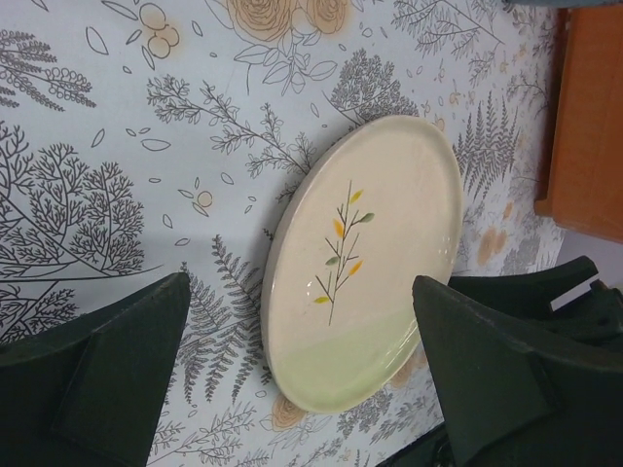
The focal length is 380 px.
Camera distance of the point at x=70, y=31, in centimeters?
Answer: ~12.1 centimeters.
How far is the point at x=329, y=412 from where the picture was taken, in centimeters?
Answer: ~26.3 centimeters.
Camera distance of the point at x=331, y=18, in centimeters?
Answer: ~19.1 centimeters.
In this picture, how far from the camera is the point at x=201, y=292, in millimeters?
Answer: ~183 millimeters.
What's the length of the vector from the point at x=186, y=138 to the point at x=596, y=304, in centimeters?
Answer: ~32.0 centimeters.
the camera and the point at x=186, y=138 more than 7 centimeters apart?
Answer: Yes.
